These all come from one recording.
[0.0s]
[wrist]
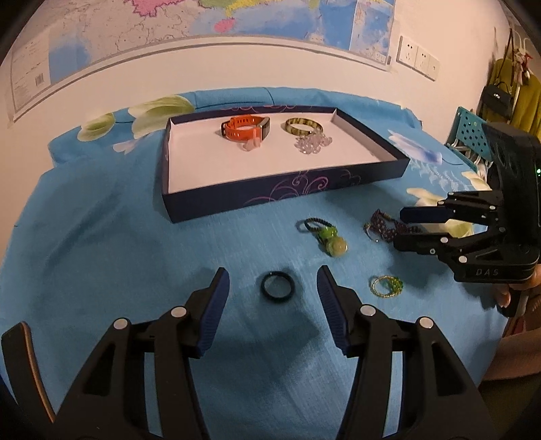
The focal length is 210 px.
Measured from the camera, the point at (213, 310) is 8.7 cm away.
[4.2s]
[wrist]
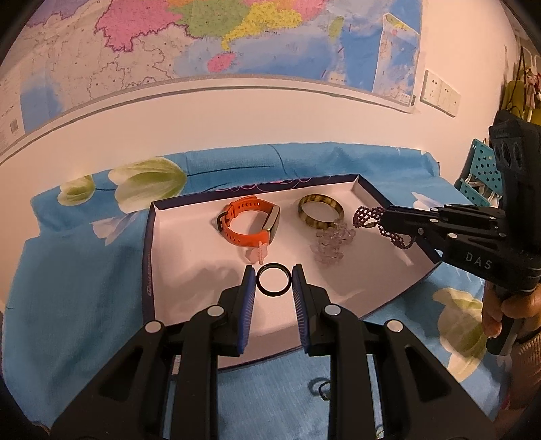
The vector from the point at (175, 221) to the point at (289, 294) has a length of 15.6 cm.
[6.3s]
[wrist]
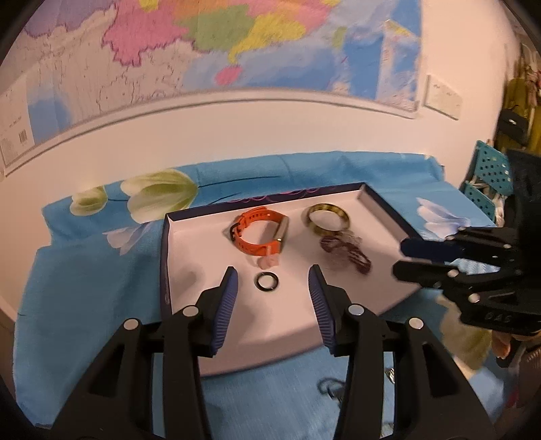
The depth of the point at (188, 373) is 4.5 cm.
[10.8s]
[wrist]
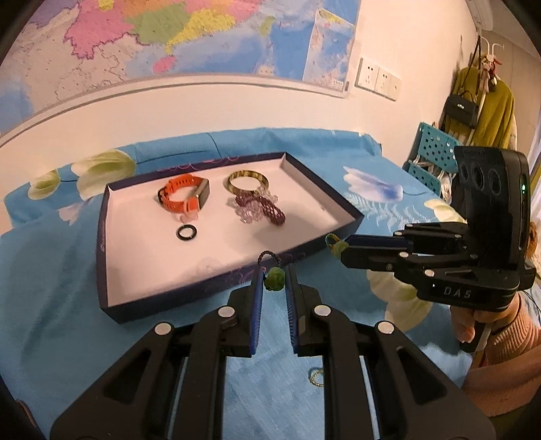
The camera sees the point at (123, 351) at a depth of 10.9 cm.
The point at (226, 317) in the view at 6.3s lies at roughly 8.6 cm from the camera.
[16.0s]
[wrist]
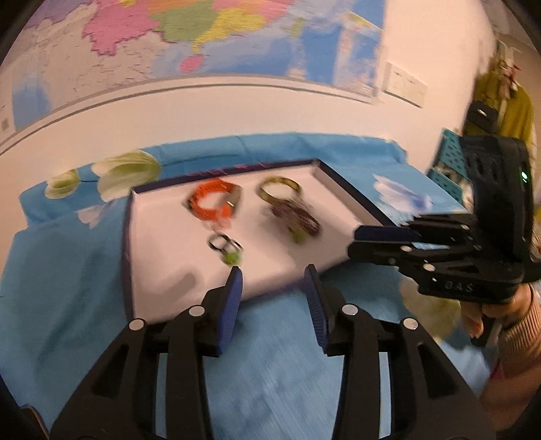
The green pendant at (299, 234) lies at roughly 22.9 cm from the camera.
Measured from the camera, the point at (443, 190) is 41.6 cm away.
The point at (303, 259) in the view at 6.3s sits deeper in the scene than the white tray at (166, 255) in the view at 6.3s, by 3.2 cm.
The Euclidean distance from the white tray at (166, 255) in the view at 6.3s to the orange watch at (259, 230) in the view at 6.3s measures 11.4 cm.
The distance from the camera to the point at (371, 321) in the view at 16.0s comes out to 6.7 cm.
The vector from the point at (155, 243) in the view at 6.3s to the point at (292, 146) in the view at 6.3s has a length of 25.9 cm.
